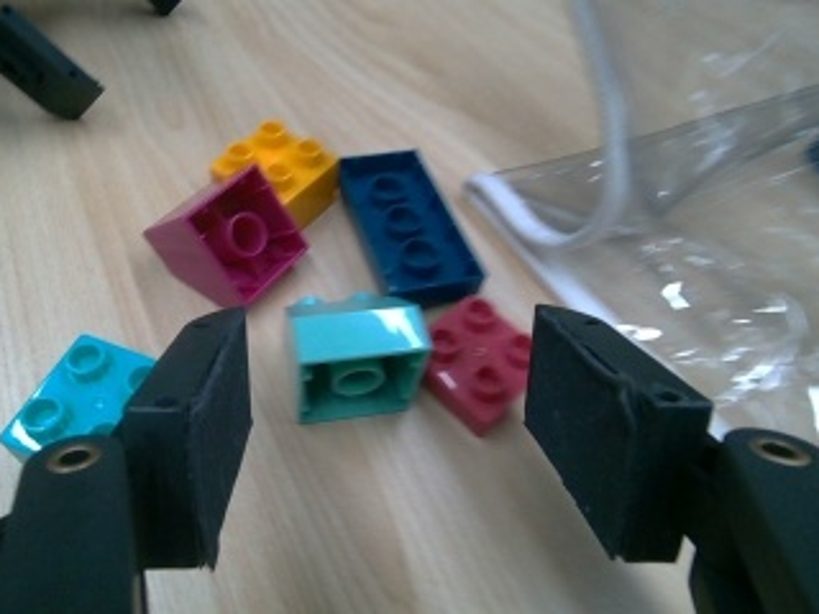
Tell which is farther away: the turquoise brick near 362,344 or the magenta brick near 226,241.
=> The magenta brick is the farther one.
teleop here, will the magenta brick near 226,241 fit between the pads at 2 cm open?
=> no
